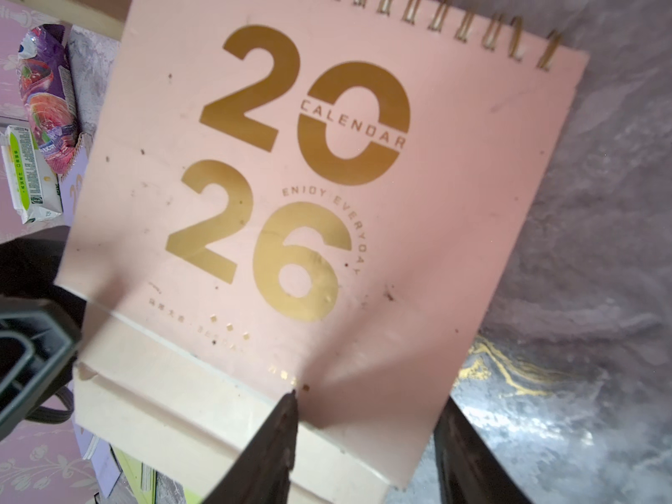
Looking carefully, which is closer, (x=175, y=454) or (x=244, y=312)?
(x=244, y=312)

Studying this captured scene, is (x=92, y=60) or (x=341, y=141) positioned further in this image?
(x=92, y=60)

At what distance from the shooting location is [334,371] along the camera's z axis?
0.305ft

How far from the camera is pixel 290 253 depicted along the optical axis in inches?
3.72

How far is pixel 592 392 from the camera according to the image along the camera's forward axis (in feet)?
0.29

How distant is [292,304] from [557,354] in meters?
0.10

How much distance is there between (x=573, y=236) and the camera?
0.289 feet

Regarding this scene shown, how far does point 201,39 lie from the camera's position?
97 millimetres

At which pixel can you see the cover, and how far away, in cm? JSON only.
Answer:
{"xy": [306, 174], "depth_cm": 9.1}

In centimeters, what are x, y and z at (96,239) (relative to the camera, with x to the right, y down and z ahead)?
(-9.0, -0.5, 11.6)

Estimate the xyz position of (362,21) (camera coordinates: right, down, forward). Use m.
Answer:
(0.008, -0.066, 0.085)

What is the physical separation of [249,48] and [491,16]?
8.5 cm

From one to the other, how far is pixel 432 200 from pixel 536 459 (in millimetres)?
103

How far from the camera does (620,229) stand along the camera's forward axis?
8.0cm

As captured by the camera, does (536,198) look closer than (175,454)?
Yes

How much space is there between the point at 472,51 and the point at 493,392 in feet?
0.38

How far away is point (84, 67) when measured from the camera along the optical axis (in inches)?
15.00

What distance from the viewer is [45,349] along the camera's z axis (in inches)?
4.13
